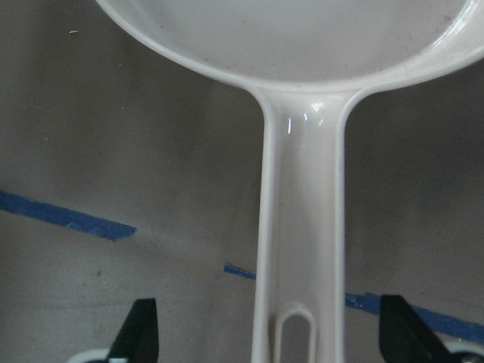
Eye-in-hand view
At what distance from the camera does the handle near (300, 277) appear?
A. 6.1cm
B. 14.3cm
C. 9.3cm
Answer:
B
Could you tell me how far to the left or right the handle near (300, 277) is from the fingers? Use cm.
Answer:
1.1cm to the right
